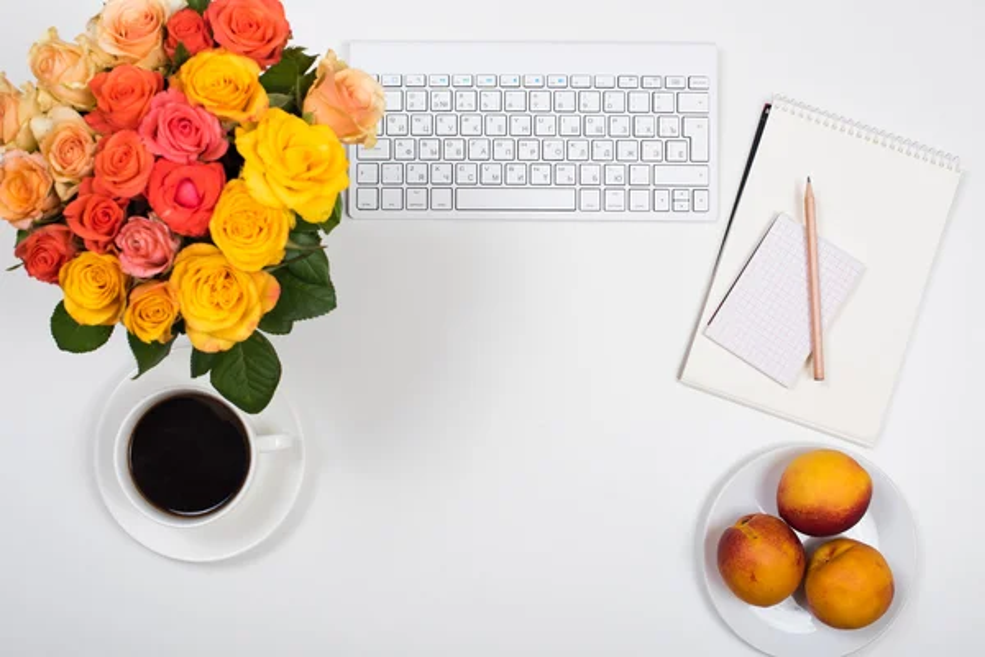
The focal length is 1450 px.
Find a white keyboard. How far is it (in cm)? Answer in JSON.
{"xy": [540, 133], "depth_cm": 110.6}
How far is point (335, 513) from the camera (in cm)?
110.3
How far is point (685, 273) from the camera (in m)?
1.113
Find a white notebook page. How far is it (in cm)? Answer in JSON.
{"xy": [862, 225], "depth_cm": 110.9}
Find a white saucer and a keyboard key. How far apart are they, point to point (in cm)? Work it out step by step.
White saucer: at (227, 526), depth: about 105.3 cm
Keyboard key: at (516, 199), depth: about 110.5 cm
Difference across the image: about 32.0 cm
Depth difference = 110.5 - 105.3 = 5.2 cm
Total distance = sqrt(difference across the image^2 + depth difference^2) = sqrt(32.0^2 + 5.2^2) = 32.4 cm
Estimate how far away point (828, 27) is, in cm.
113.2
